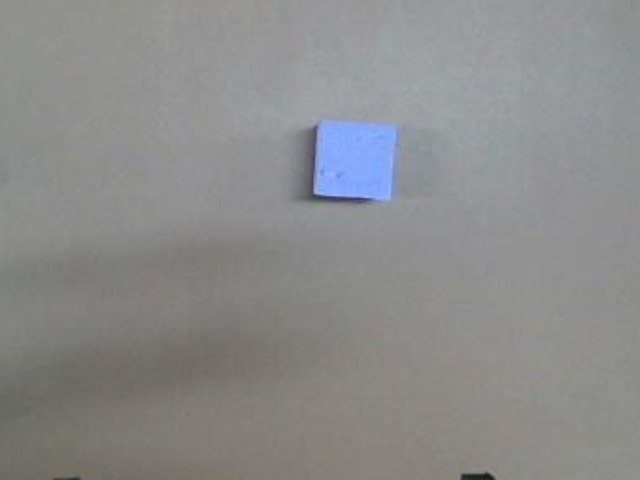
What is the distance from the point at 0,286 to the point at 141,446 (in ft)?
0.627

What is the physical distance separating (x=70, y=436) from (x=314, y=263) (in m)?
0.274

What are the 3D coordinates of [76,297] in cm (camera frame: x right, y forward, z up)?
(-21.6, 56.5, -5.2)

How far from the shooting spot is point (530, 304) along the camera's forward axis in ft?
1.931

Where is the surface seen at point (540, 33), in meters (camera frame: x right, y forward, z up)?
(0.194, 0.564, 0.181)

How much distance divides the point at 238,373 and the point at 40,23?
0.348 metres

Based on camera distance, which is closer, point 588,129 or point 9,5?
point 9,5

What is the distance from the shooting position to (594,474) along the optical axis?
60.9 cm

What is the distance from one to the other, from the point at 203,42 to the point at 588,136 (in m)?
0.350

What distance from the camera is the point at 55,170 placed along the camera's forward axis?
0.553 m

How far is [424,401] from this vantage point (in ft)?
1.945

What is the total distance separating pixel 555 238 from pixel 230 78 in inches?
12.78

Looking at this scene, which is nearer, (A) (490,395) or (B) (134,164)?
(B) (134,164)

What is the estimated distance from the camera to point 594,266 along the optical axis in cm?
58.8

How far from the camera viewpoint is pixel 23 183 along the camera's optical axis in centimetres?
55.3

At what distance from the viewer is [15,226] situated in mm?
556

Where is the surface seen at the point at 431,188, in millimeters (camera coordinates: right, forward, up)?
(99, 573, 45)

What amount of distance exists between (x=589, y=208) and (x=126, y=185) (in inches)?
16.39

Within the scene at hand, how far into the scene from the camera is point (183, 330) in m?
0.573

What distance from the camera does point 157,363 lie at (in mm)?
575
